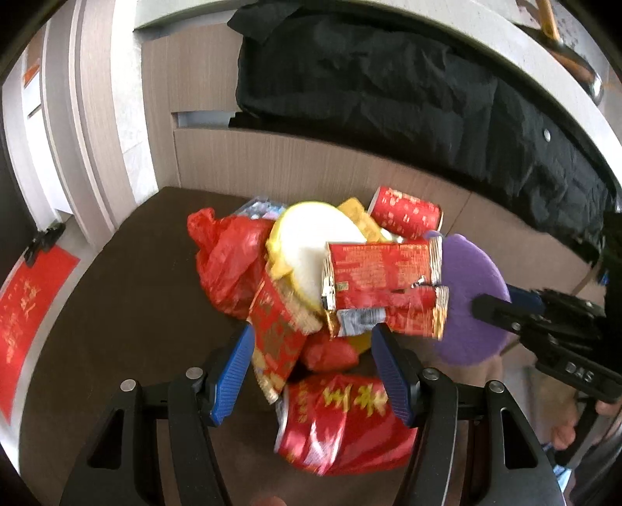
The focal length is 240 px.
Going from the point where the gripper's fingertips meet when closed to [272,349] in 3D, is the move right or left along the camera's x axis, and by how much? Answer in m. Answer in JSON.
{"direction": "left", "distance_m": 0.025}

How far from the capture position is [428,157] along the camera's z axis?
234mm

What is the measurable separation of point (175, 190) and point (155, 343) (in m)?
0.27

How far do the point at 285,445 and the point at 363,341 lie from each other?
0.09 meters

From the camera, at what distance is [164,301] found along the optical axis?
7.94 inches

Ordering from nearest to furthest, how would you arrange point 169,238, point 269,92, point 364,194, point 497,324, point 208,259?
1. point 497,324
2. point 208,259
3. point 269,92
4. point 169,238
5. point 364,194

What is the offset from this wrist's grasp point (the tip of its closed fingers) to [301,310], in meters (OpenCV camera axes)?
(-0.006, -0.004, 0.015)

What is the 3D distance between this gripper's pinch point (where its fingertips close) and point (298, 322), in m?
0.02

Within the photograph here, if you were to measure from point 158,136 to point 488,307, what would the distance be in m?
0.46

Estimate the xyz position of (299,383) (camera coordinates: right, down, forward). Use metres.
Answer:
(-0.008, 0.076, 0.134)

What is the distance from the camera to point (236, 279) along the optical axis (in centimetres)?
17.4

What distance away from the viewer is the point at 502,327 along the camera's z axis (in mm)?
113

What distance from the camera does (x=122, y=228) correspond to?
25.8cm

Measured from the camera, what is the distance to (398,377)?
0.07m

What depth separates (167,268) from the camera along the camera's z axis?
0.752 feet

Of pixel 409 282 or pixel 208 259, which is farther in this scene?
pixel 208 259

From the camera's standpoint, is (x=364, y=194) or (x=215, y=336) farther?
(x=364, y=194)

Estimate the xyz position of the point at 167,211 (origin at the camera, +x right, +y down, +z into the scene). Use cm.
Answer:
(-20.8, -7.1, 29.5)

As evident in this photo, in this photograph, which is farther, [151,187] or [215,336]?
[151,187]

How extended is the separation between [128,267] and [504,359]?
1.526ft

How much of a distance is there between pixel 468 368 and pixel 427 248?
151 mm

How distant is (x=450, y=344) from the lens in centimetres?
15.4

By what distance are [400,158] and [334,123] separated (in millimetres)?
91

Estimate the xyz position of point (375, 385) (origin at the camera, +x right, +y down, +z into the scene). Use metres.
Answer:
(0.041, 0.079, 0.134)

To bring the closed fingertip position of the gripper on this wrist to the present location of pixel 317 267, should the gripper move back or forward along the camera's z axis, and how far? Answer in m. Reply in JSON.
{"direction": "forward", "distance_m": 0.028}

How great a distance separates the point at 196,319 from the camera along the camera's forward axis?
0.646ft

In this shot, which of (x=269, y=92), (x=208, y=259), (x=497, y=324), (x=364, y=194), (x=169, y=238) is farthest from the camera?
(x=364, y=194)
